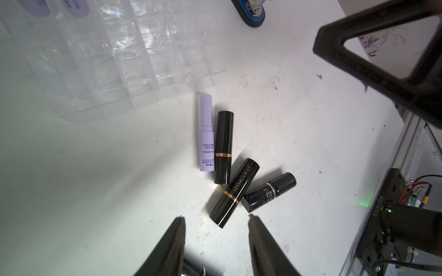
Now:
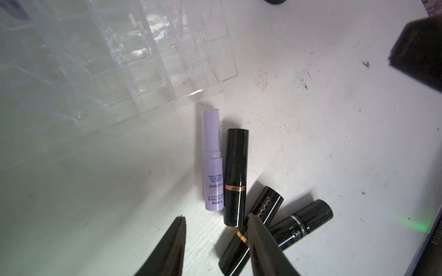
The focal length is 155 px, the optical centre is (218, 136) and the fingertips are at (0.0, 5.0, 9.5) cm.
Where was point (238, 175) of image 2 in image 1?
[226, 144]
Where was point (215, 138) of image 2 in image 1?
[209, 116]
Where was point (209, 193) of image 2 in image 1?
[204, 157]
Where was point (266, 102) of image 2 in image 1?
[246, 96]
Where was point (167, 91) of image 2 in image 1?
[173, 80]
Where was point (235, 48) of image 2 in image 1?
[225, 54]
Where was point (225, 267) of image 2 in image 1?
[215, 217]
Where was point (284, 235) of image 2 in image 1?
[259, 194]
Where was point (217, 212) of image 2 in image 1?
[209, 174]
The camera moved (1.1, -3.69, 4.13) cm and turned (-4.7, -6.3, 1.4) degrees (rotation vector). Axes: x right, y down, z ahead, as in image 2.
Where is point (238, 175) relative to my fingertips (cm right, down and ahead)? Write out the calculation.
Same point in image 1: (226, 144)
Lens distortion: small
Without the rotation = (226, 144) rotated by (4.7, 6.3, -1.4) degrees = (243, 131)
Disparity in y = 131 − 175 = -44 px
Pixels from centre = 131 − 136 = -5 px
Depth = (focal length × move down − pixels from centre × move ahead) ÷ disparity = (155 × (-3.69) − (-5) × 4.13) ÷ (-44) = (-571.95 − (-20.65)) ÷ (-44) = -551.3 ÷ (-44) = 12.5 cm
Right of the camera = (x − centre x) × depth ÷ focal length = (238 − 218) × 12.5 ÷ 155 = 1.6 cm
Down from the camera = (y − centre y) × depth ÷ focal length = (175 − 136) × 12.5 ÷ 155 = 3.1 cm
Offset = (right, down, depth) − fingertips = (1.6, 3.1, 12.5) − (0.0, 5.0, 9.5) = (1.6, -1.9, 3.0) cm
Between the fingers? no
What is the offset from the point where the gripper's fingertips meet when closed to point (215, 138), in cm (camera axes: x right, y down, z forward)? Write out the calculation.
Same point in image 1: (209, 116)
Lens distortion: small
Without the rotation = (209, 116) rotated by (4.7, 6.3, -1.4) degrees = (225, 103)
Disparity in y = 103 − 138 = -35 px
Pixels from centre = 103 − 136 = -33 px
Depth = (focal length × move down − pixels from centre × move ahead) ÷ disparity = (155 × (-3.69) − (-33) × 4.13) ÷ (-35) = (-571.95 − (-136.29)) ÷ (-35) = -435.66 ÷ (-35) = 12.4 cm
Right of the camera = (x − centre x) × depth ÷ focal length = (215 − 218) × 12.4 ÷ 155 = -0.2 cm
Down from the camera = (y − centre y) × depth ÷ focal length = (138 − 136) × 12.4 ÷ 155 = 0.2 cm
Offset = (right, down, depth) − fingertips = (-0.2, 0.2, 12.4) − (0.0, 5.0, 9.5) = (-0.2, -4.8, 2.9) cm
Between the fingers? no
